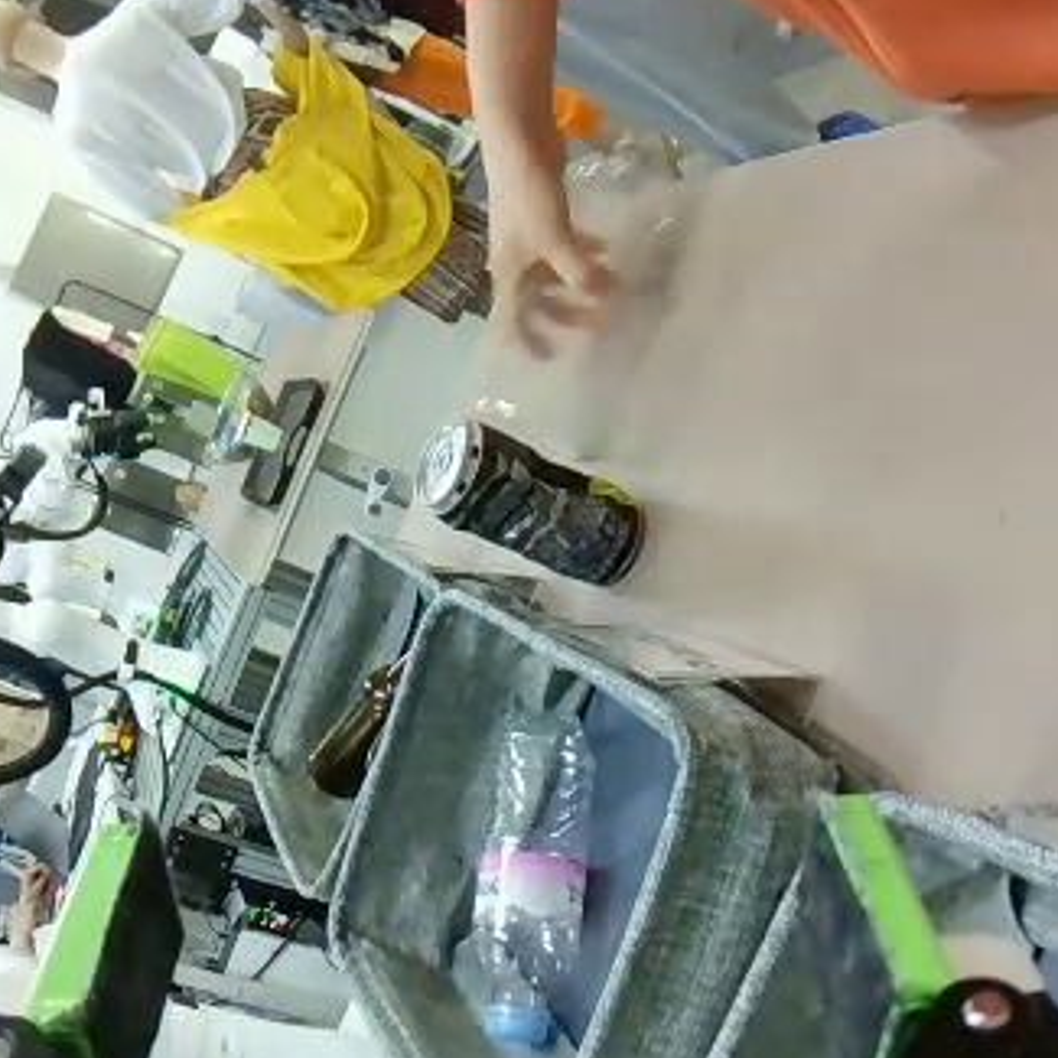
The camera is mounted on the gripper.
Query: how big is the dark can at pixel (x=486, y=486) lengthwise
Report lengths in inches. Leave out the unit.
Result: 5.4
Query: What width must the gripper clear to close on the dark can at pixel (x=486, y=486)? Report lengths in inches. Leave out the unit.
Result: 2.1
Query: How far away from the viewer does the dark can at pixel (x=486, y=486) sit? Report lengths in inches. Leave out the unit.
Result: 25.1
